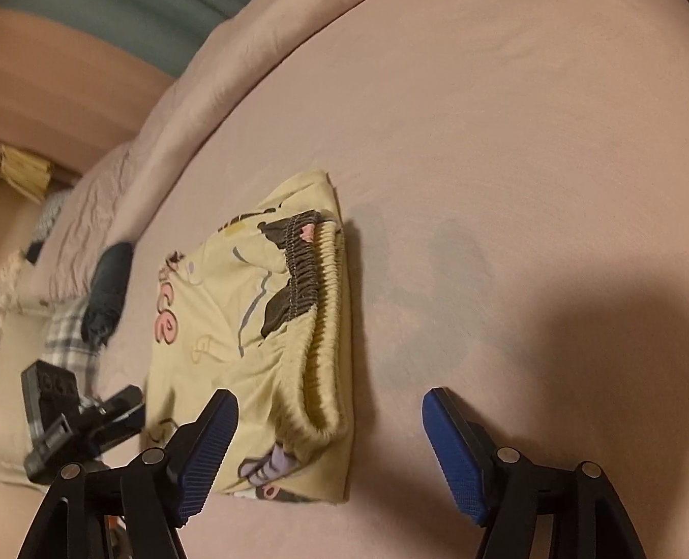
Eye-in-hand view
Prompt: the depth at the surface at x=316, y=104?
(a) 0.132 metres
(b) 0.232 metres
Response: (b)

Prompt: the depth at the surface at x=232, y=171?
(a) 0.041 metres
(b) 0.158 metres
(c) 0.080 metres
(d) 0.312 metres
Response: (d)

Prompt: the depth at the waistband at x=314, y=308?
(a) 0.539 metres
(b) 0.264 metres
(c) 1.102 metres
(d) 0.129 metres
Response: (d)

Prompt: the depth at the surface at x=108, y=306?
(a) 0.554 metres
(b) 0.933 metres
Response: (a)

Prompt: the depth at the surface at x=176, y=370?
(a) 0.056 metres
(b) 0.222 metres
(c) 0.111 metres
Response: (b)

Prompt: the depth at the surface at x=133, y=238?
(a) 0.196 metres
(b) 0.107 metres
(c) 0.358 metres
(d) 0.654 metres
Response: (d)

